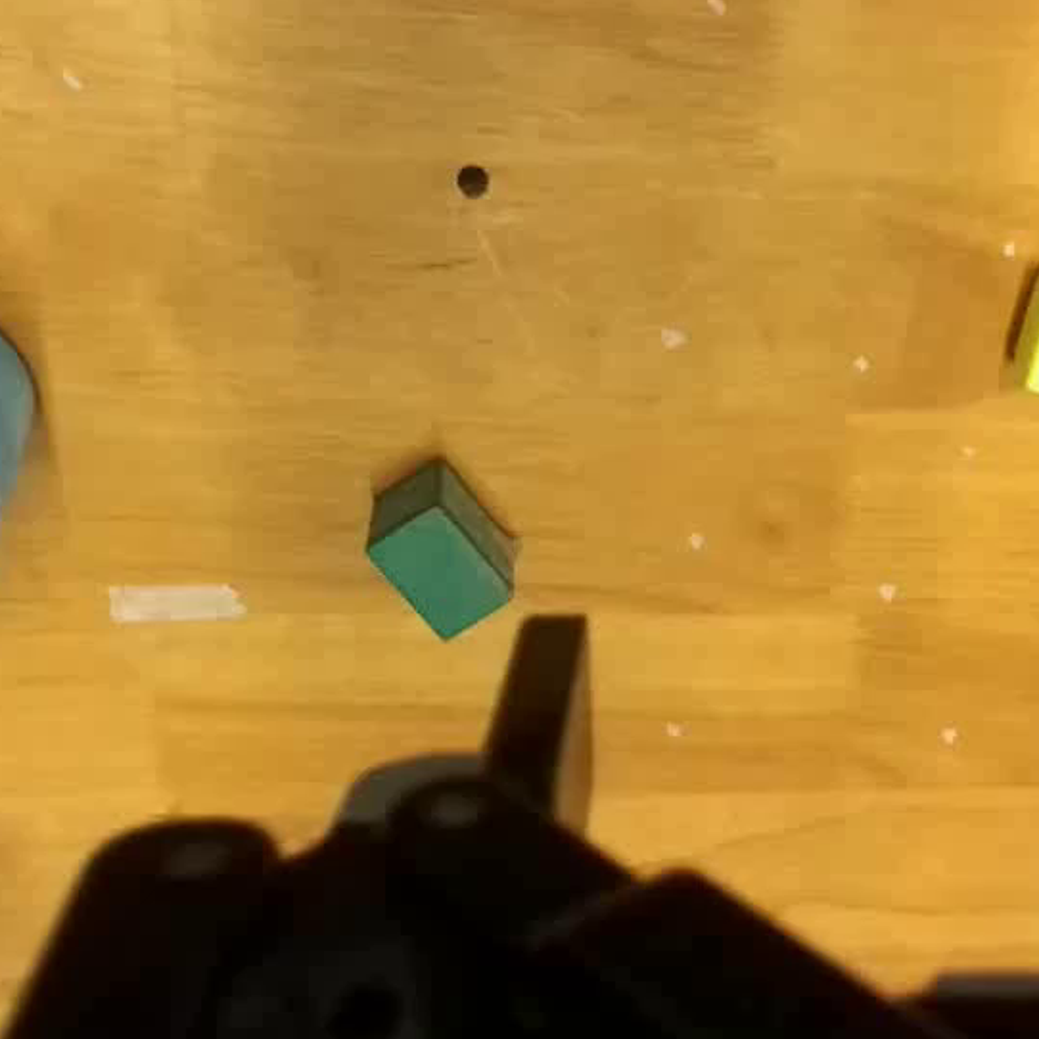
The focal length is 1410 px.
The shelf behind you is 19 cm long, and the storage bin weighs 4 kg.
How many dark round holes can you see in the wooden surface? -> One
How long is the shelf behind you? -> 19 cm
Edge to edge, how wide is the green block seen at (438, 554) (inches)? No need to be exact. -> about 2 in
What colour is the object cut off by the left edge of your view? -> Blue
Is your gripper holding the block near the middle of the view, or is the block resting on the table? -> Resting on the table
